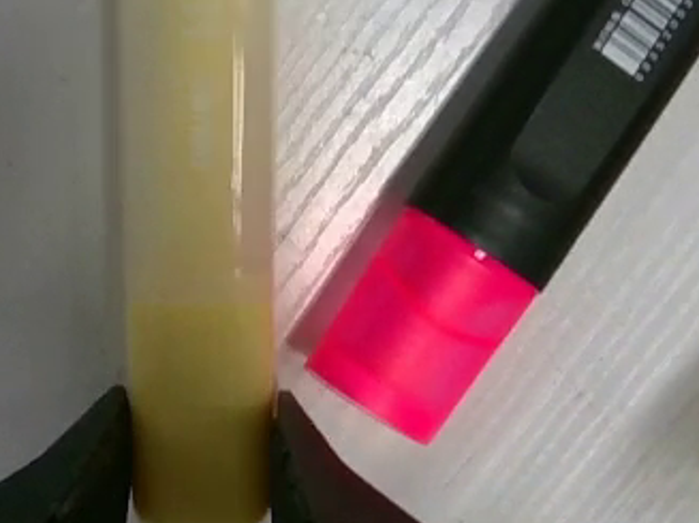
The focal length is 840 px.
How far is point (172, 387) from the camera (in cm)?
13.2
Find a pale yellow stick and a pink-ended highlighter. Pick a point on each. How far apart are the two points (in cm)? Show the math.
Pale yellow stick: at (195, 154), depth ≈ 12.7 cm
Pink-ended highlighter: at (556, 199), depth ≈ 13.1 cm
Gap across the image ≈ 5.7 cm
Depth gap = 13.1 − 12.7 = 0.4 cm
Total distance = √(gap across the image² + depth gap²) = √(5.7² + 0.4²) = 5.7 cm
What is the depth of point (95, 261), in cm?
14.2
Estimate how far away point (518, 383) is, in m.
0.152
